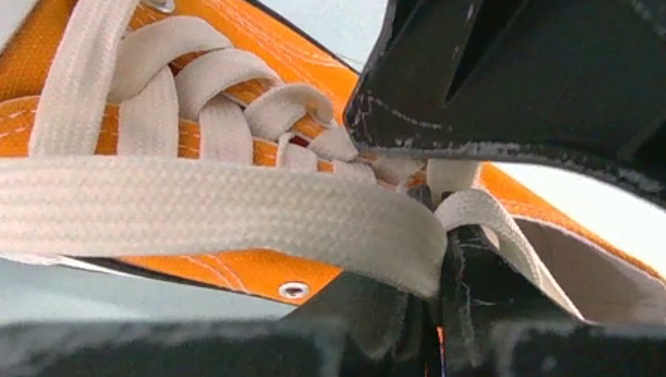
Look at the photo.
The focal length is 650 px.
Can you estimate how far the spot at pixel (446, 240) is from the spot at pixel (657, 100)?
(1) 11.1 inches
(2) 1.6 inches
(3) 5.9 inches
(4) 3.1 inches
(2) 1.6 inches
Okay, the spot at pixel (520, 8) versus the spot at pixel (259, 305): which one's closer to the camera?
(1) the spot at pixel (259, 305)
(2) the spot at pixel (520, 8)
(2) the spot at pixel (520, 8)
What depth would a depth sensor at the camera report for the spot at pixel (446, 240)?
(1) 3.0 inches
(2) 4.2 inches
(2) 4.2 inches
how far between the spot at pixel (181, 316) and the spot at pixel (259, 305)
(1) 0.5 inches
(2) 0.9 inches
(2) 0.9 inches
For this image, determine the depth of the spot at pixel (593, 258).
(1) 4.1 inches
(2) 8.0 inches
(2) 8.0 inches
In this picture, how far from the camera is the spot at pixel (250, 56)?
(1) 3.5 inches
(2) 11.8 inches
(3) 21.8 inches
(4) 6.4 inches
(4) 6.4 inches
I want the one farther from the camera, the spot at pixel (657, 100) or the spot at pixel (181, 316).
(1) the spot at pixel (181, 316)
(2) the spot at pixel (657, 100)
(1) the spot at pixel (181, 316)
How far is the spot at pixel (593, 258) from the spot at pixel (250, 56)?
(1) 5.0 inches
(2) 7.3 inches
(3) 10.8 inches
(1) 5.0 inches
